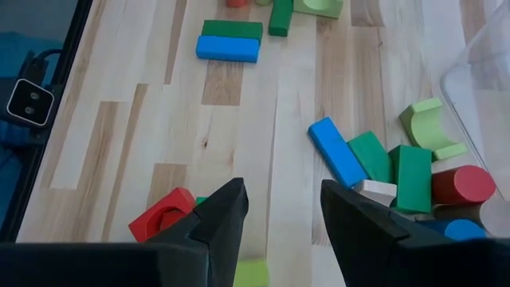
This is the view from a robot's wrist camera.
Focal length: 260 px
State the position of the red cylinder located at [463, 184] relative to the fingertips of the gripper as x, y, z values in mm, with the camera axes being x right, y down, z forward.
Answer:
(152, 13, 93)
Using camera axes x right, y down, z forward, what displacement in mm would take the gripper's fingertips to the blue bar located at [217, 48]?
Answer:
(-63, -137, 204)
